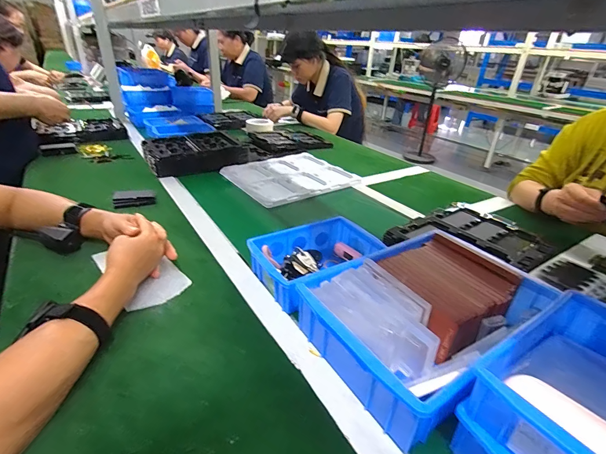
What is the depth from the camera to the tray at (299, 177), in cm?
94.7
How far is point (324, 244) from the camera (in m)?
0.519
